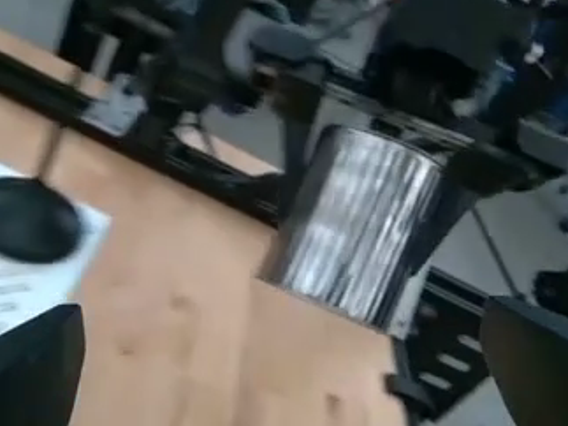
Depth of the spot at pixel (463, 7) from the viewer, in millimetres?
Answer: about 270mm
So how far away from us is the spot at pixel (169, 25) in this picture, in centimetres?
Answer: about 97.6cm
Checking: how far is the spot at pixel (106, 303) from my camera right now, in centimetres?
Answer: about 49.8cm
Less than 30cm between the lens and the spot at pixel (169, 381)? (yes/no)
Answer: no
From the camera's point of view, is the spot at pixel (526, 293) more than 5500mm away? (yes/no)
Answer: no
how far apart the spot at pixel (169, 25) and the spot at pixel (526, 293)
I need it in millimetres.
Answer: about 3069mm
